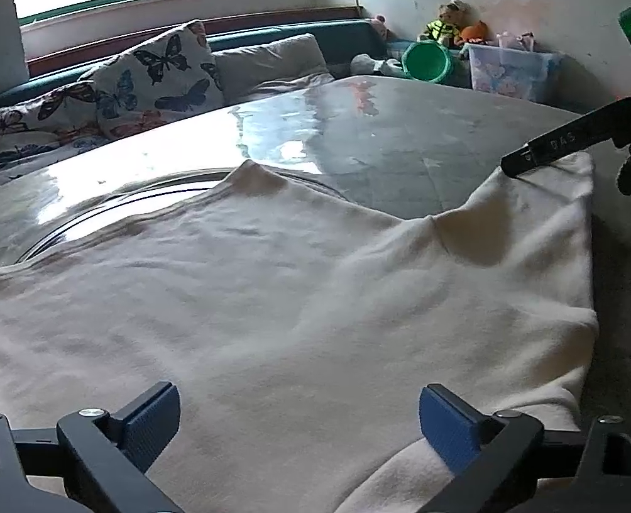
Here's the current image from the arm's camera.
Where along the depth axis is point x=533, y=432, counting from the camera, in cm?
8.6
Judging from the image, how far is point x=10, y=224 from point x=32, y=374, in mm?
251
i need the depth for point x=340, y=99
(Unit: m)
0.685
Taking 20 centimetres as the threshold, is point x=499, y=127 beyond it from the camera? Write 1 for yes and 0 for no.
1
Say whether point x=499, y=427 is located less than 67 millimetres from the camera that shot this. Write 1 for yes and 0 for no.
0
